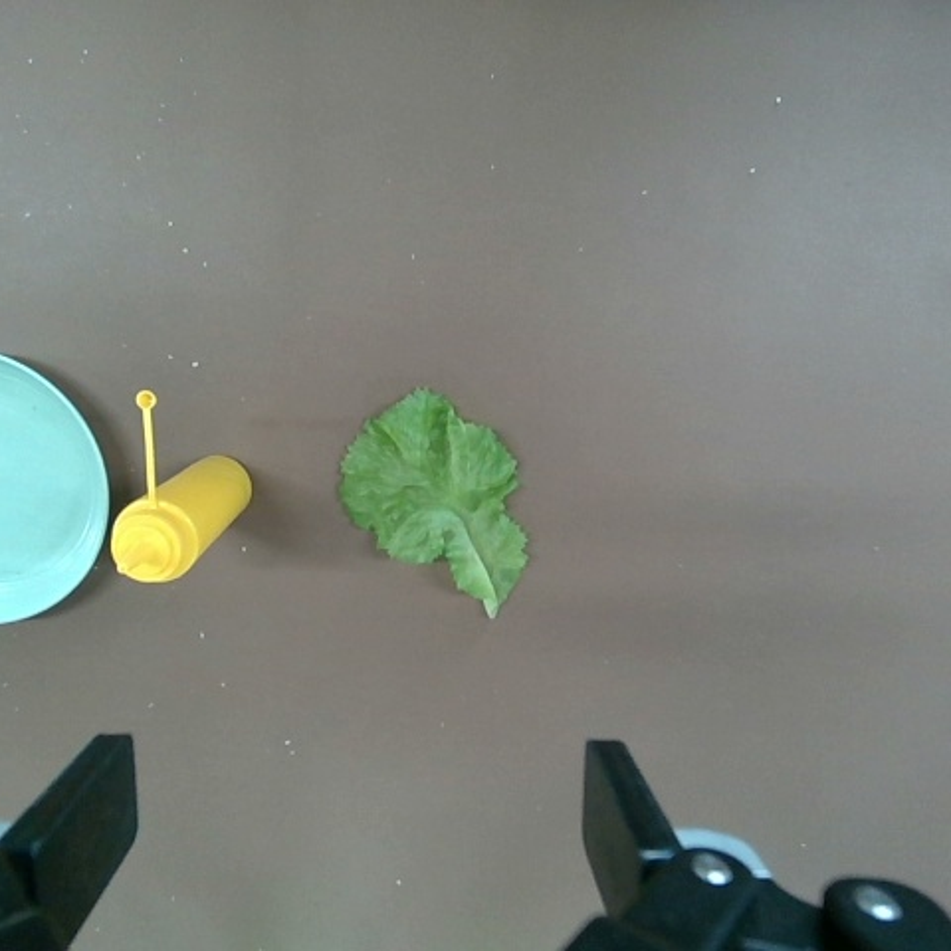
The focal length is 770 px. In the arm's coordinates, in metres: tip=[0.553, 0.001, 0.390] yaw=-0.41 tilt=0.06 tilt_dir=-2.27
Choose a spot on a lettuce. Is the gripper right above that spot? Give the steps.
Lettuce: pixel (426, 476)
Going straight down, the gripper lands at: (405, 471)
Gap right in the picture ≈ 0.016 m
Gap up in the picture ≈ -0.004 m
Picture right, in the arm's axes = (cos(yaw), sin(yaw)) = (cos(-0.41), sin(-0.41)) = (0.917, -0.399)
Picture up, in the arm's axes = (-sin(yaw), cos(yaw)) = (0.399, 0.917)
Move = gap right · picture right + gap up · picture up = 0.016 · (0.917, -0.399) + (-0.004) · (0.399, 0.917) = (0.013, -0.010) m
Target = tip + move = (0.553, 0.001) + (0.013, -0.010) = (0.566, -0.009) m
Length of the move = √(0.013² + (-0.010)²) = 0.016 m
Lined up (within 0.02 m)? 0.016 < 0.02, so yes
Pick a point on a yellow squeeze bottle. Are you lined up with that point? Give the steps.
Yellow squeeze bottle: pixel (167, 526)
Going straight down, the gripper lands at: (405, 471)
Gap right in the picture ≈ -0.124 m
Gap up in the picture ≈ -0.006 m
Picture right, in the arm's axes = (cos(yaw), sin(yaw)) = (cos(-0.41), sin(-0.41)) = (0.917, -0.399)
Picture up, in the arm's axes = (-sin(yaw), cos(yaw)) = (0.399, 0.917)
Move = gap right · picture right + gap up · picture up = -0.124 · (0.917, -0.399) + (-0.006) · (0.399, 0.917) = (-0.116, 0.044) m
Target = tip + move = (0.553, 0.001) + (-0.116, 0.044) = (0.437, 0.045) m
Length of the move = √((-0.116)² + 0.044²) = 0.124 m
Lined up (within 0.02 m)? 0.124 ≥ 0.02, so no
